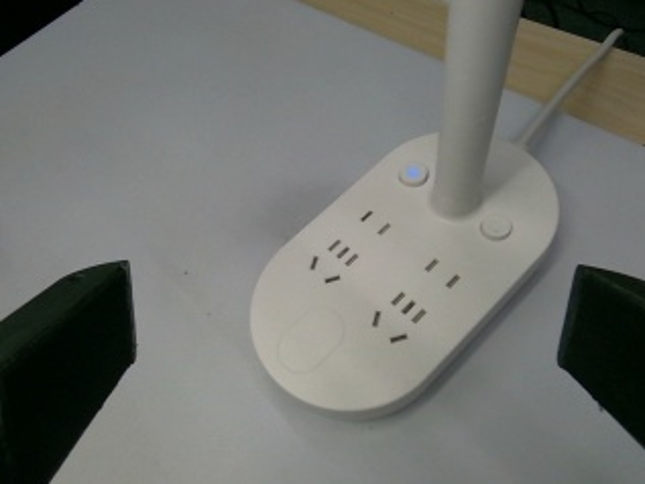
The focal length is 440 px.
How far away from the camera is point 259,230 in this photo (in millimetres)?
281

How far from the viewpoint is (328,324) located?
0.21 metres

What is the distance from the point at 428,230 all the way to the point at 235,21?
0.29 meters

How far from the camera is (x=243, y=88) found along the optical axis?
13.82 inches

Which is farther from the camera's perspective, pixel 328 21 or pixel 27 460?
pixel 328 21

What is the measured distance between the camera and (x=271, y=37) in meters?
0.38

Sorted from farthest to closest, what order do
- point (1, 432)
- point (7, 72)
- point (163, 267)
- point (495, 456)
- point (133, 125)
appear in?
point (7, 72)
point (133, 125)
point (163, 267)
point (495, 456)
point (1, 432)

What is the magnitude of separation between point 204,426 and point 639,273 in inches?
9.24

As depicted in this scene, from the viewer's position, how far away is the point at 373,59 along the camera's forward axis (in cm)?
33.9

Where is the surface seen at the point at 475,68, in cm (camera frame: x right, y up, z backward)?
(5.1, 5.9, -15.1)

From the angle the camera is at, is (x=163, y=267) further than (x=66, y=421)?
Yes

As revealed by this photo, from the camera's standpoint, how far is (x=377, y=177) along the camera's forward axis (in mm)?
248

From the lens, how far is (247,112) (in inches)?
13.24

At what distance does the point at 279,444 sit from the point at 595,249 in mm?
191

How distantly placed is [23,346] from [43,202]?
0.33 m

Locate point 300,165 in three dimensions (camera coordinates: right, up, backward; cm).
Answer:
(-1.5, 5.2, -30.1)

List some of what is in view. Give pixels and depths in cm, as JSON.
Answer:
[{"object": "stem", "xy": [468, 98], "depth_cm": 16.2}, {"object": "small round button", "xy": [416, 175], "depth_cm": 24.2}]

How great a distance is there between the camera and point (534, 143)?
0.915ft
